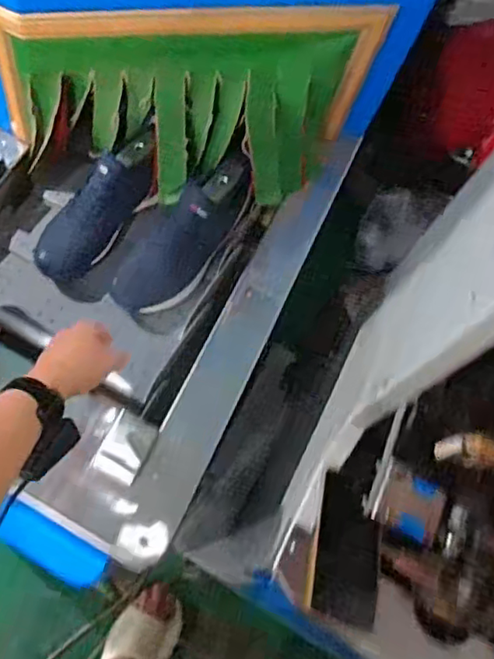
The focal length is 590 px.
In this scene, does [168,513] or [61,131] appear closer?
[168,513]

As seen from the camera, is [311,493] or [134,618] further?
[134,618]

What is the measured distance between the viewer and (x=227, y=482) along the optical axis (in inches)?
56.86

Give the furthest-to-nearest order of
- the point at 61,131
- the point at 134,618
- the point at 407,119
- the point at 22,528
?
the point at 407,119 > the point at 134,618 > the point at 61,131 > the point at 22,528

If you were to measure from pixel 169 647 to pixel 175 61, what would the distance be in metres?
1.226

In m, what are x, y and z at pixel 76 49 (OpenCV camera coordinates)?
(-0.267, -0.440, 0.835)

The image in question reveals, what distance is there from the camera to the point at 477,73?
5.120 feet

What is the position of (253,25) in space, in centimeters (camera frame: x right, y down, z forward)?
(0.7, -48.2, 87.6)

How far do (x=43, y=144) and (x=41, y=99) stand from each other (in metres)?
0.093

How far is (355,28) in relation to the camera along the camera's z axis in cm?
88.0

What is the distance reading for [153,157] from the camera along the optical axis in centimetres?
94.7

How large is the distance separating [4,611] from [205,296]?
0.966m

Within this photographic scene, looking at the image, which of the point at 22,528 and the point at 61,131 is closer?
the point at 22,528

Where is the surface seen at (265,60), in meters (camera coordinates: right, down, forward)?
(0.026, -0.439, 0.910)

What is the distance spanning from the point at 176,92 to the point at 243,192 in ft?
0.647

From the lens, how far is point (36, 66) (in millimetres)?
835

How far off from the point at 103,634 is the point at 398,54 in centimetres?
137.9

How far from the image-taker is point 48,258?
921mm

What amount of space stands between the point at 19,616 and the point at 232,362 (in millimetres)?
944

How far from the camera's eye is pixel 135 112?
950 mm

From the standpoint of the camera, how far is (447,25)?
1551mm

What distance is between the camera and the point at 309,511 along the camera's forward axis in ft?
2.604

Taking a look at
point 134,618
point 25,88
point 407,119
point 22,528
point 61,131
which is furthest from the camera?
point 407,119
